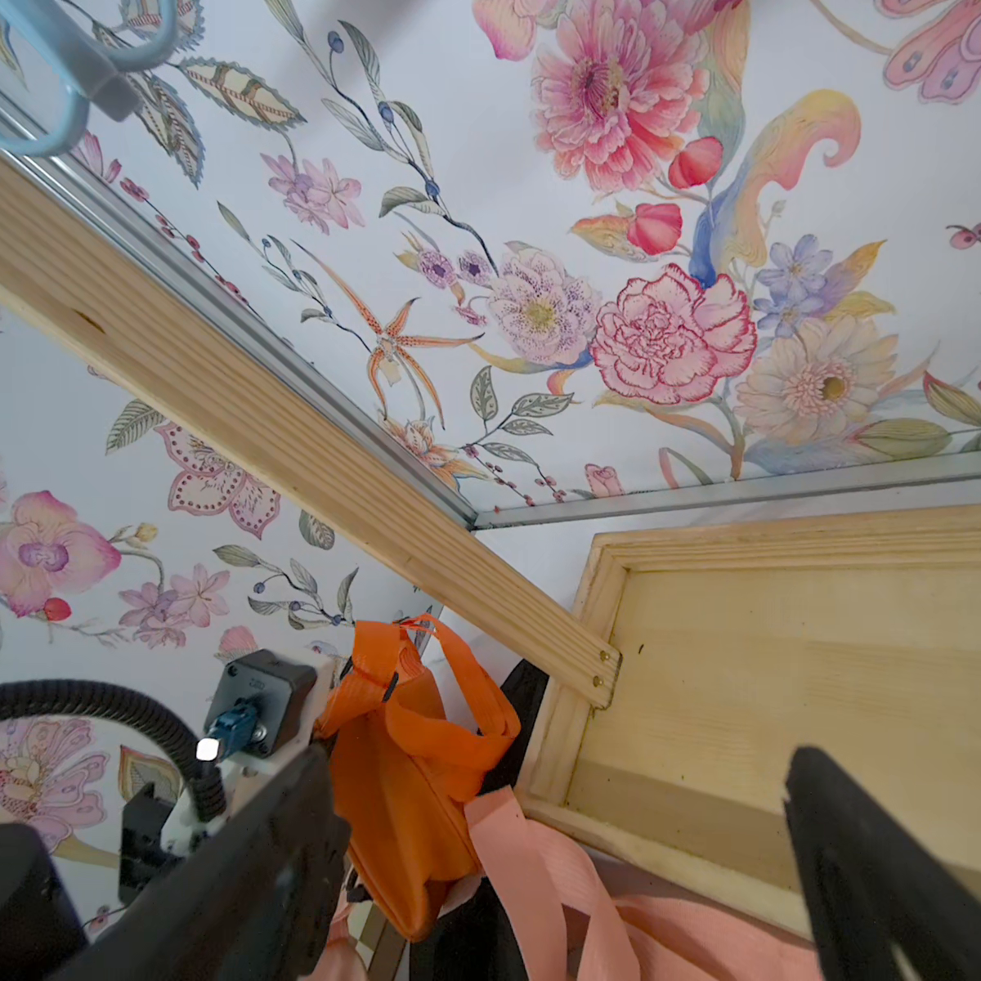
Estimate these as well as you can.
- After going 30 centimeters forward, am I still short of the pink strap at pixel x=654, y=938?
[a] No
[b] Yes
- a
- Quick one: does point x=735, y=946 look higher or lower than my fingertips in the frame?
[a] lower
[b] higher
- a
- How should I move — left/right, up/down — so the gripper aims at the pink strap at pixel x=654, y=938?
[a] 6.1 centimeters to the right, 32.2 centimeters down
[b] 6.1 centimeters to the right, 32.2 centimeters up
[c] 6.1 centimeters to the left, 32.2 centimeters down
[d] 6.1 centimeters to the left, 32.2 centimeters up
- a
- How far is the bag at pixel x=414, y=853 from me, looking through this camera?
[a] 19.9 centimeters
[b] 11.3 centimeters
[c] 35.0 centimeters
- c
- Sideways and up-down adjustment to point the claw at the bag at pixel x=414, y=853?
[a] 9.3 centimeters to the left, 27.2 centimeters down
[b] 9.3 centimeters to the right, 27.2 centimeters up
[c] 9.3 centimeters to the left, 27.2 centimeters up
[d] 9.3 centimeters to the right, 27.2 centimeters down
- a
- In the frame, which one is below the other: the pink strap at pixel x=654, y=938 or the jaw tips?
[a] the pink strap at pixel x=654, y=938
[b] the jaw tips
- a
